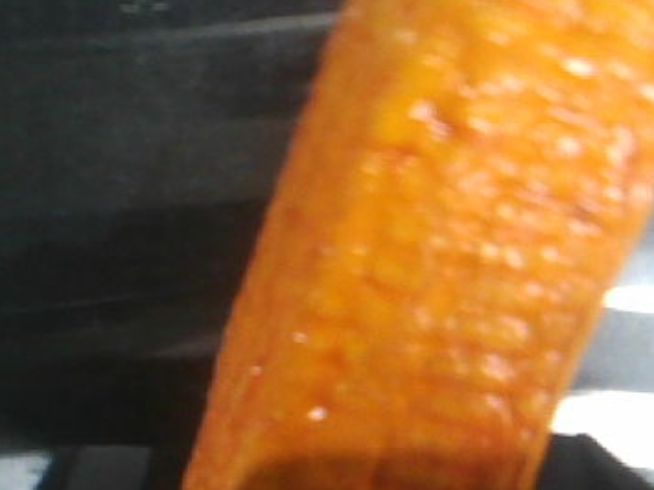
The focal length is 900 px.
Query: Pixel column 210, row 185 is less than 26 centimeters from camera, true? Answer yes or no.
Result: Yes.
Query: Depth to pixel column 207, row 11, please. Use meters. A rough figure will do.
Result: Close to 0.13 meters.
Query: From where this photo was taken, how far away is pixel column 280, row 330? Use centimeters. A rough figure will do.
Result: Somewhere near 9 centimeters.
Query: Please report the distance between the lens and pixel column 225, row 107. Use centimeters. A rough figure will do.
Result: Looks like 13 centimeters.
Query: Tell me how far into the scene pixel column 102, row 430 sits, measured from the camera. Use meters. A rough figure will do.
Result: I'd estimate 0.14 meters.
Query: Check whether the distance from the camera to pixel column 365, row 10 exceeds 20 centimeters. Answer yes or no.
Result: No.
